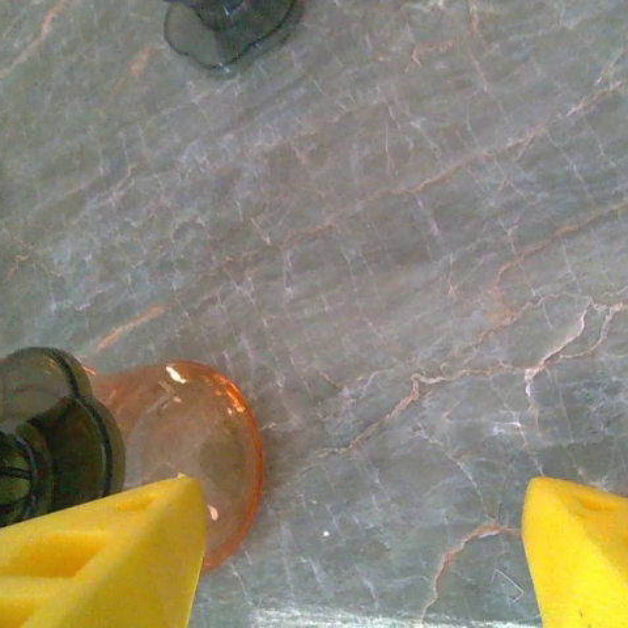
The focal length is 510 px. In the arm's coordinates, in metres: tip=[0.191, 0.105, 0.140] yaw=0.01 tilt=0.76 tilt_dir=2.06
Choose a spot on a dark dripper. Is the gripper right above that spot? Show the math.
Dark dripper: pixel (32, 420)
Going straight down, the gripper lands at: (491, 453)
Gap right in the image ≈ -0.141 m
Gap up in the image ≈ 0.014 m
Image right, in the arm's axes = (cos(yaw), sin(yaw)) = (cos(0.01), sin(0.01)) = (1.000, 0.010)
Image up, in the arm's axes = (-sin(yaw), cos(yaw)) = (-0.010, 1.000)
Move = gap right · image right + gap up · image up = -0.141 · (1.000, 0.010) + 0.014 · (-0.010, 1.000) = (-0.141, 0.013) m
Target = tip + move = (0.191, 0.105) + (-0.141, 0.013) = (0.050, 0.118) m
Distance to move = √((-0.141)² + 0.013²) = 0.142 m
Lined up (within 0.02 m)? 0.142 ≥ 0.02, so no
